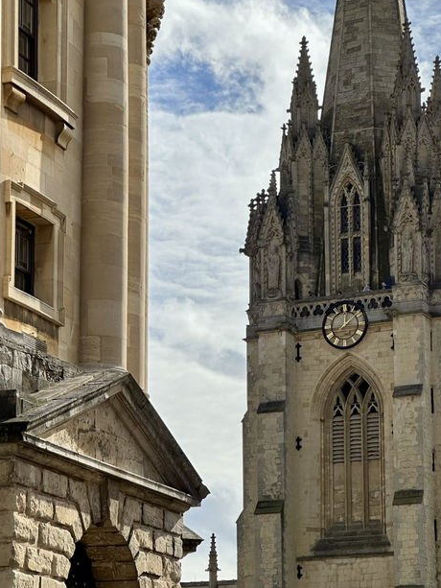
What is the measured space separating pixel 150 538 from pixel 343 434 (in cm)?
5737

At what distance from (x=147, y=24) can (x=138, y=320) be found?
21.1 feet

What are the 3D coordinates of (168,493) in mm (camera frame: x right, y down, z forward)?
(-694, 2648, 22794)

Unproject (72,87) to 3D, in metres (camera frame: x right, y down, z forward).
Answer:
(-2.15, -2.99, 24.86)

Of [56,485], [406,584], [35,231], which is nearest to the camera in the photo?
[56,485]

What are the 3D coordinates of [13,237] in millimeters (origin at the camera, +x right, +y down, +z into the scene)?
(-2757, -755, 22870)

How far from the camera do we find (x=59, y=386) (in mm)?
21123

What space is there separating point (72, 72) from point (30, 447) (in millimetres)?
7575

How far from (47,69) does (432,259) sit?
184ft

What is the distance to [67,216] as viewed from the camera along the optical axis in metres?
24.4

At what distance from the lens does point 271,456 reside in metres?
78.5

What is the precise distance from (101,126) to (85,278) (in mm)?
2341

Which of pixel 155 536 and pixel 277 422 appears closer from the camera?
pixel 155 536

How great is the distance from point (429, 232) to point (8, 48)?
57.6m

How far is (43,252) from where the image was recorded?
24012mm

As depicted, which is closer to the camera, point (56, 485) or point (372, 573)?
point (56, 485)

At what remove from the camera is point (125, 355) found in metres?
24.9

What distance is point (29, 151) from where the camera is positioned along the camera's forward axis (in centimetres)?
2344

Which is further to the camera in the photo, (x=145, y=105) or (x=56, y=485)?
(x=145, y=105)

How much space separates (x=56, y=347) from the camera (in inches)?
934

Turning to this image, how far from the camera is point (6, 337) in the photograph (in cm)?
2088

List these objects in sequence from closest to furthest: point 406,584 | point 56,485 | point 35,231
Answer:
1. point 56,485
2. point 35,231
3. point 406,584

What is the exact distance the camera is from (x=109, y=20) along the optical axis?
25.5 m
